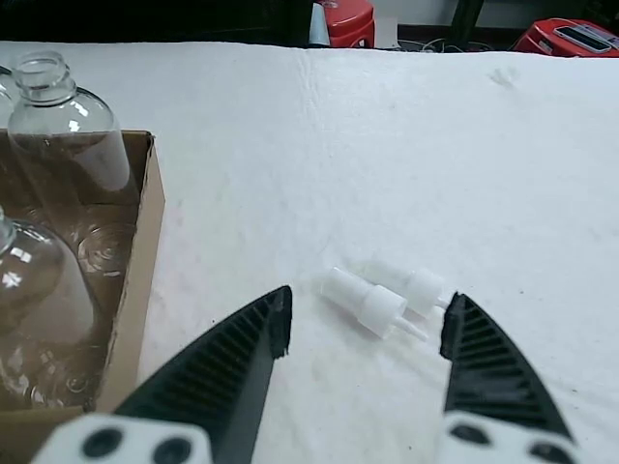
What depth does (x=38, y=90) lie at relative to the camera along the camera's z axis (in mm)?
172

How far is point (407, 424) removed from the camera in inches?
7.69

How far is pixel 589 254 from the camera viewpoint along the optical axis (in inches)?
10.58

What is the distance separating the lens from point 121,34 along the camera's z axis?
1.548 feet

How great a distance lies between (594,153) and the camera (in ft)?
1.103

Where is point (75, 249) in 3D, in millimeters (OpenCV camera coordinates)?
(-122, 12, 237)

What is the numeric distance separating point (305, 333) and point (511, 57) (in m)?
0.363

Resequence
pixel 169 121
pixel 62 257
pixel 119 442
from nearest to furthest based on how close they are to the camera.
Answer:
pixel 119 442, pixel 62 257, pixel 169 121

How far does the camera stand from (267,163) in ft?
0.990

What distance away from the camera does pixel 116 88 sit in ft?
1.147

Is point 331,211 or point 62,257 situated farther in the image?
point 331,211

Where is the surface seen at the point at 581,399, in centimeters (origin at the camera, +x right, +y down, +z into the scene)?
(13.2, 8.2, 20.9)

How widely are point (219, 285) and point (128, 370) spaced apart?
0.216 feet

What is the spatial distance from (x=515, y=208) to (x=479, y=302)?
0.086 metres

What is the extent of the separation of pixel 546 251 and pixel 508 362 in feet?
0.645

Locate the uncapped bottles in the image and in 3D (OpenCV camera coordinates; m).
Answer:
(68, 126), at (-0.097, -0.042, 0.181)

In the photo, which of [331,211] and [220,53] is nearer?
[331,211]

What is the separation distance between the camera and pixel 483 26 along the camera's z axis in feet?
5.275
